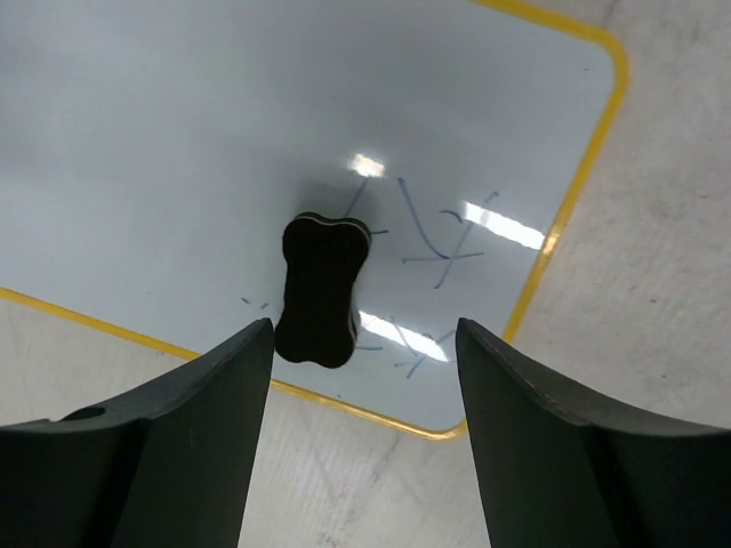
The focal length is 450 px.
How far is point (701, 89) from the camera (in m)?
0.19
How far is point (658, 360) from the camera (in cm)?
22.7
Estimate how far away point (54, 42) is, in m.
0.21
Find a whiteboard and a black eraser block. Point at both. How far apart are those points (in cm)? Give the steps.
Whiteboard: at (171, 128), depth ≈ 22.1 cm
Black eraser block: at (326, 250), depth ≈ 20.8 cm
Difference across the image ≈ 9.9 cm
Depth difference = 22.1 − 20.8 = 1.3 cm
Distance = √(difference across the image² + depth difference²) = √(9.9² + 1.3²) = 10.0 cm
